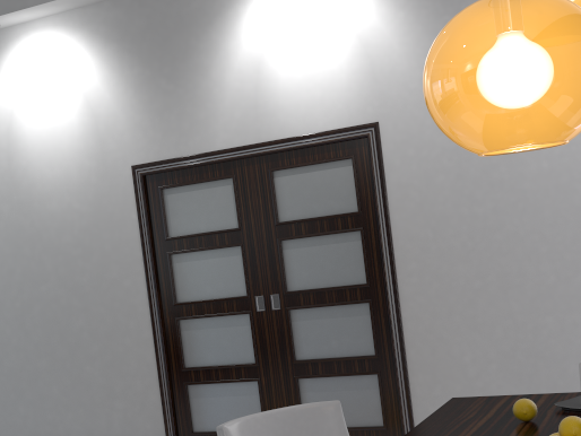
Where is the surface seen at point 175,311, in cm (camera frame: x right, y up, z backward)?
(-78, -64, -678)

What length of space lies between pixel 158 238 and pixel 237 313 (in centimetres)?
77

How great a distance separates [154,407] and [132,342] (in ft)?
1.55

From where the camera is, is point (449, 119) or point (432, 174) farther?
point (432, 174)

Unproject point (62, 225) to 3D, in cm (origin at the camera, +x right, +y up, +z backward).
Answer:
(-163, -5, -709)

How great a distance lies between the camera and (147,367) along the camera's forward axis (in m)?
6.86

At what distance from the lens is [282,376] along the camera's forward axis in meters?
6.50

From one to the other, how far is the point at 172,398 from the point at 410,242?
6.56 ft

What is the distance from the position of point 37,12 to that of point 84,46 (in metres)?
0.39

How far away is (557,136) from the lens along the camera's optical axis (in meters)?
1.97

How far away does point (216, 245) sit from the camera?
6655mm

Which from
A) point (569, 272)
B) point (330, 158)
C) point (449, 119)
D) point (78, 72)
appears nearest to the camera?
point (449, 119)

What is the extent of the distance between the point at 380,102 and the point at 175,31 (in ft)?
4.91

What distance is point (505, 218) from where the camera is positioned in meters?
5.93

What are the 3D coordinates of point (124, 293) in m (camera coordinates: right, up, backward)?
(-1.15, -0.52, -6.91)

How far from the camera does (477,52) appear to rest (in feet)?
6.31

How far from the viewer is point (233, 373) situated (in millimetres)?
6632

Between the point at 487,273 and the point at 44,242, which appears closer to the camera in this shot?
the point at 487,273

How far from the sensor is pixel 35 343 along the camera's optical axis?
7.22m

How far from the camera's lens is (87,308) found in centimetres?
703

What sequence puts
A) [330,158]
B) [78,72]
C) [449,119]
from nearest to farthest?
[449,119] < [330,158] < [78,72]

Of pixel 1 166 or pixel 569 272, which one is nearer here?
pixel 569 272

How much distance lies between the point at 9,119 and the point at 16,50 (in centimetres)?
49
